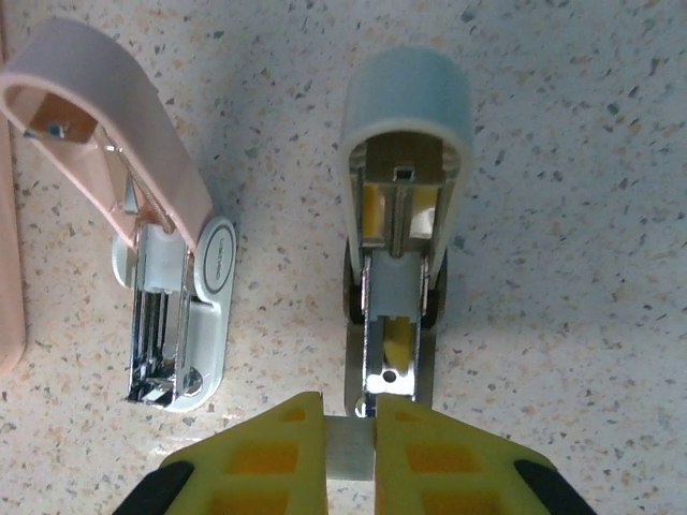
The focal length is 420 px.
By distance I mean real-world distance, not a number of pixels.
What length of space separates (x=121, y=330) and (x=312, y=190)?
0.083 metres

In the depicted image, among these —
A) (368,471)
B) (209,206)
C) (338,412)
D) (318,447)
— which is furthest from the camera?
(338,412)

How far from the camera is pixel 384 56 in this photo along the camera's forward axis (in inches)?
2.60

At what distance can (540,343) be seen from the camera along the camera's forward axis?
13.1 centimetres

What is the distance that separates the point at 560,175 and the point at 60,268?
169 millimetres

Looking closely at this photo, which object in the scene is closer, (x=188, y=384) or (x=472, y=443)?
(x=472, y=443)

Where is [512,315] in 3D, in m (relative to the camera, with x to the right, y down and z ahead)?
(0.052, 0.017, 0.131)

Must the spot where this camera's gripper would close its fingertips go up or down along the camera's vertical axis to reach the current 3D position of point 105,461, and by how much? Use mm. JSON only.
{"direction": "down", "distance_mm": 38}

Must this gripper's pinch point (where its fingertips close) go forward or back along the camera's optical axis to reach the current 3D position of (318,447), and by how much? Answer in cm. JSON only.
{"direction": "back", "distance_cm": 2.5}

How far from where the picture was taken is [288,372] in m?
0.141

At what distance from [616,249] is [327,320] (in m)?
0.091

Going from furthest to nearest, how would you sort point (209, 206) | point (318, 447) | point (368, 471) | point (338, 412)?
point (338, 412), point (209, 206), point (368, 471), point (318, 447)

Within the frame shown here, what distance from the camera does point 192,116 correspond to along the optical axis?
0.449ft

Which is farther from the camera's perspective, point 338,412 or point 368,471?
point 338,412

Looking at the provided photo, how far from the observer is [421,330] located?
0.382 feet

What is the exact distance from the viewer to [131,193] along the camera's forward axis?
105 millimetres

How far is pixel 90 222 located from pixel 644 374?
0.187 metres

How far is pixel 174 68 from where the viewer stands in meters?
0.136

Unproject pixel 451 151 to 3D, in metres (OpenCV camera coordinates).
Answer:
(0.017, -0.018, 0.067)

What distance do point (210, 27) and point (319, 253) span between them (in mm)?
81

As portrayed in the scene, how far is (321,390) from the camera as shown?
14.0cm

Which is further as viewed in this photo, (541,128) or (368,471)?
(541,128)

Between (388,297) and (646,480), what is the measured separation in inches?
4.09

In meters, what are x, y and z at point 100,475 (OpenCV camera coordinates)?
(-0.090, 0.078, 0.152)

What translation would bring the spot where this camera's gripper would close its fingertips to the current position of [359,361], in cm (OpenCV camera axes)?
(0.3, -0.5, 3.1)

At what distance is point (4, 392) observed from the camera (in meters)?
0.154

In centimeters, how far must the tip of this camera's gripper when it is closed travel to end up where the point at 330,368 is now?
4.6
